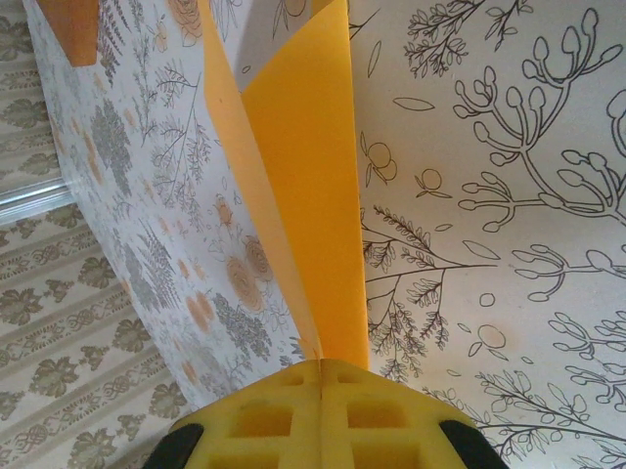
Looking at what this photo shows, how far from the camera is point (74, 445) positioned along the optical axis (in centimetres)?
63.0

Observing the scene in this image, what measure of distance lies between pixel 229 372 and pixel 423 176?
328 mm

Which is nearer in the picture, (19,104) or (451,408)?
(451,408)

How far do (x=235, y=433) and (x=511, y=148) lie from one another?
89 mm

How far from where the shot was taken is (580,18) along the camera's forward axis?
0.076 m

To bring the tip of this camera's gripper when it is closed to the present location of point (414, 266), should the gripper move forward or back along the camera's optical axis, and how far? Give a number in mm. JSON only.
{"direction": "forward", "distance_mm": 43}

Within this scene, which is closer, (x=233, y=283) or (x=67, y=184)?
(x=233, y=283)

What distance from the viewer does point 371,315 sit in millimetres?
167

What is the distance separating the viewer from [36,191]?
0.730m

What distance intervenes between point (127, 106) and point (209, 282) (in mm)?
151

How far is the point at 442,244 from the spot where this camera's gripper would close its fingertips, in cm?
5.9

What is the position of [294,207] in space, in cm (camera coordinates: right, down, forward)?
(-0.8, -1.0, 14.2)

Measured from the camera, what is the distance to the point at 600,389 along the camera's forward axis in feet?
0.338

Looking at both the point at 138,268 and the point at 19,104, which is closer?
the point at 138,268

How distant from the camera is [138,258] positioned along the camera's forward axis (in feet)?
1.593

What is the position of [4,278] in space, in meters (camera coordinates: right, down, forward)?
(-0.558, 0.080, 0.676)

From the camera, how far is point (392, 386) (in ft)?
0.247

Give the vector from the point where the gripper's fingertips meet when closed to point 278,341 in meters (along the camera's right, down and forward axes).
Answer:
(-0.026, 0.036, 0.161)

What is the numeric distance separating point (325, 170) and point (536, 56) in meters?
0.071

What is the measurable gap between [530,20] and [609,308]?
0.071 metres

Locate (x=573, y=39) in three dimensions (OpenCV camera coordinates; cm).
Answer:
(5.3, -4.0, 7.8)

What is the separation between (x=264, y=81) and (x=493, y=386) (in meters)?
0.132

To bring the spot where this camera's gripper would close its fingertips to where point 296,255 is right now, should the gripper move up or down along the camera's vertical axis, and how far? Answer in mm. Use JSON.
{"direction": "up", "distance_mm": 27}

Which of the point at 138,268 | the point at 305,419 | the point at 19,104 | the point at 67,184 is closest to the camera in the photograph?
the point at 305,419

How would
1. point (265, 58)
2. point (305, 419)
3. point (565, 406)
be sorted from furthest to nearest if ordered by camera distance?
1. point (265, 58)
2. point (565, 406)
3. point (305, 419)

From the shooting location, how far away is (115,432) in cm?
66.0

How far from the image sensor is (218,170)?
221mm
